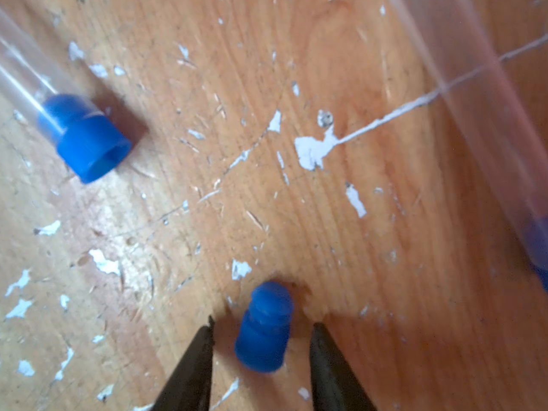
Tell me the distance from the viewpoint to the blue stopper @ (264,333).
The camera is 85 millimeters from the blue stopper @ (264,333).
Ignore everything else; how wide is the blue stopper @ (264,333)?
I'd estimate 15 millimeters.
